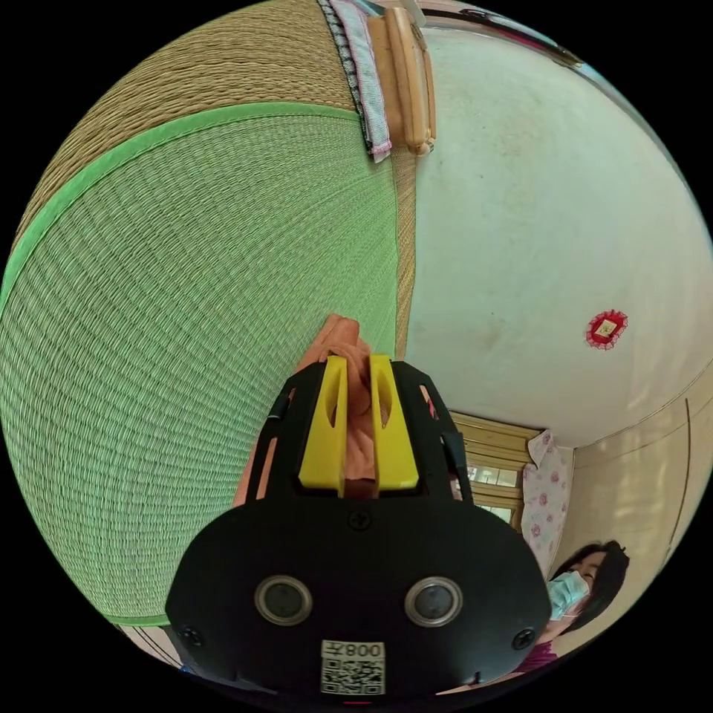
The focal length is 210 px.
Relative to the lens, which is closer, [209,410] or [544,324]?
[209,410]

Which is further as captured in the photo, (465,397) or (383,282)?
(465,397)

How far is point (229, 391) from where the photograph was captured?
0.175m

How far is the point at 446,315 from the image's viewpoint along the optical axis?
4.279 feet

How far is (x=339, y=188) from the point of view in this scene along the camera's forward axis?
258mm

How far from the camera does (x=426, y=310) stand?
133.1 cm

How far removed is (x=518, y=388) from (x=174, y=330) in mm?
2272

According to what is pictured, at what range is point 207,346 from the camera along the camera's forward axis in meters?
0.144

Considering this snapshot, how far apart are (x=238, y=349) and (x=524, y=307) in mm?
1416

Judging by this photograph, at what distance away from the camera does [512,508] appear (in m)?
1.714

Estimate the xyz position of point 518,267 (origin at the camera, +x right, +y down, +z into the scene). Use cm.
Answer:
(82.0, -49.2, 82.6)

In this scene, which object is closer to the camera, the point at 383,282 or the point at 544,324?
the point at 383,282

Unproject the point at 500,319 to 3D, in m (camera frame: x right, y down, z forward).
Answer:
(0.912, -0.273, 1.149)

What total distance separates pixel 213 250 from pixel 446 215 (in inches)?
40.26

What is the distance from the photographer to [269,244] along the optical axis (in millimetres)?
179

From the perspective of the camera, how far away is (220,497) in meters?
0.166

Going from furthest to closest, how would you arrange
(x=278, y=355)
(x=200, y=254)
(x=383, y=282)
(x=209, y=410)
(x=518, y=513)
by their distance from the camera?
(x=518, y=513)
(x=383, y=282)
(x=278, y=355)
(x=209, y=410)
(x=200, y=254)

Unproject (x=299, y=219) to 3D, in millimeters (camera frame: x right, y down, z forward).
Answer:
(-72, -169, 207)

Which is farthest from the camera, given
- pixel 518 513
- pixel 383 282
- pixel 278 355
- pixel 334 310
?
pixel 518 513

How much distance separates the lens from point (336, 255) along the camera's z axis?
31.7cm

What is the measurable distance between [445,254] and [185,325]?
1.143m

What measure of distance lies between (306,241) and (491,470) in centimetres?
286.0

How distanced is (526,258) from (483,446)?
7.249 ft
